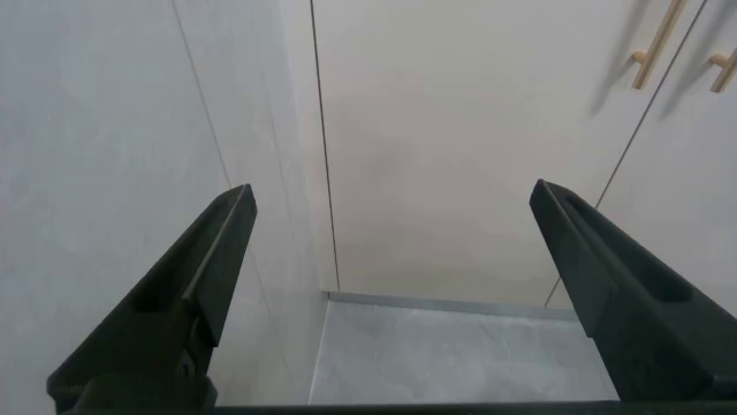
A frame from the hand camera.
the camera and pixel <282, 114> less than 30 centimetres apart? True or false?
false

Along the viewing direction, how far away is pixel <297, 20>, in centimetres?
51.0 centimetres

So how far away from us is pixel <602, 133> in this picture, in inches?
22.8 inches

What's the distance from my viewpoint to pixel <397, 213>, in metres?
0.725 metres

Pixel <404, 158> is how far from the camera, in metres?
0.639 metres

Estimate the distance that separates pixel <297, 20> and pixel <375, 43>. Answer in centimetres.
11.1 centimetres

